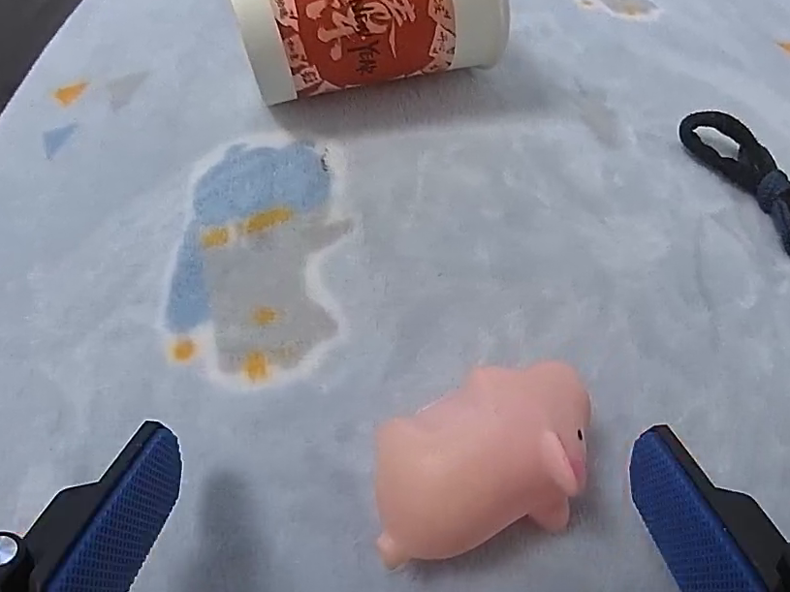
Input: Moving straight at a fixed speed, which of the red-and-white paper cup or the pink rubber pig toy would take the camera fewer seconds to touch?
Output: the pink rubber pig toy
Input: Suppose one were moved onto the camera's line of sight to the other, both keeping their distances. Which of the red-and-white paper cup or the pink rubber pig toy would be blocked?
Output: the red-and-white paper cup
